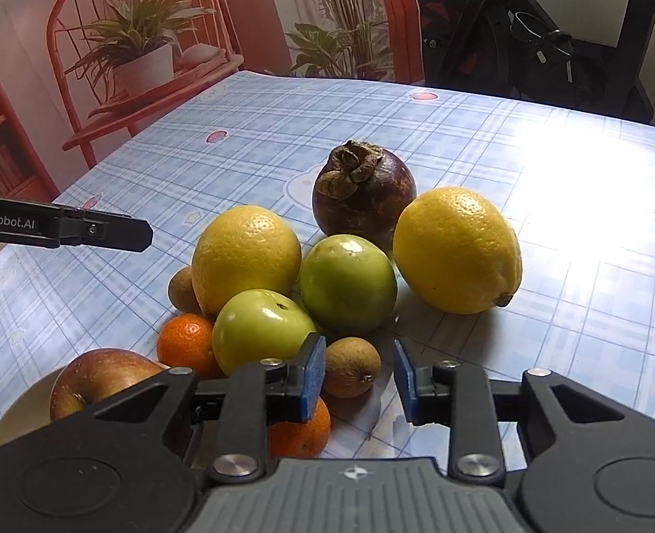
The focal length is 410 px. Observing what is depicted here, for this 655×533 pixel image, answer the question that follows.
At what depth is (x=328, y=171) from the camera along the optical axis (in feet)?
0.73

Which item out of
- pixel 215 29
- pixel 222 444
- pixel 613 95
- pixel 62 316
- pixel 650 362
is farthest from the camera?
pixel 215 29

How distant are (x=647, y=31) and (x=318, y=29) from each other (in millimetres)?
757

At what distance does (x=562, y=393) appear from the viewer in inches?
3.05

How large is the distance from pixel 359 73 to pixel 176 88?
1.557 ft

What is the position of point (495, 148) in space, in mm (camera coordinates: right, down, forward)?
(128, -90, 290)

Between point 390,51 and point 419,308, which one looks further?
point 390,51

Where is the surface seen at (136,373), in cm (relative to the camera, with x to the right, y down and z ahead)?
(-7.4, 4.2, 14.5)

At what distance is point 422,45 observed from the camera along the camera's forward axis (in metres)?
1.04

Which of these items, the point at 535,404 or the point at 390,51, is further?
the point at 390,51

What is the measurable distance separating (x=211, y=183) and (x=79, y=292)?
0.15 metres

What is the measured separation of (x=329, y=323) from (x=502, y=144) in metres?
0.21

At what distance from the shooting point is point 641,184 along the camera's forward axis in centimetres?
22.0

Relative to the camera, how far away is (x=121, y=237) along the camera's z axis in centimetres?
20.5

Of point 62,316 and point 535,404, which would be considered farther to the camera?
point 62,316

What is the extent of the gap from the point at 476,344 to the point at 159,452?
0.16m

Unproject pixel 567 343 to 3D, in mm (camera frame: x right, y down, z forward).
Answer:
(110, 37, 166)

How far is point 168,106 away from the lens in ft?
2.79

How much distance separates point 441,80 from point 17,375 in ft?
4.09

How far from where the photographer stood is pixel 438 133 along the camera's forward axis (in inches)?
12.76

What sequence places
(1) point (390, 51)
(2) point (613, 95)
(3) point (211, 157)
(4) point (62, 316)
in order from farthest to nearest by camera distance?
(1) point (390, 51) > (2) point (613, 95) > (3) point (211, 157) > (4) point (62, 316)

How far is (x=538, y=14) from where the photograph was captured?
28.32 inches

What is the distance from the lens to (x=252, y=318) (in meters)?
0.17
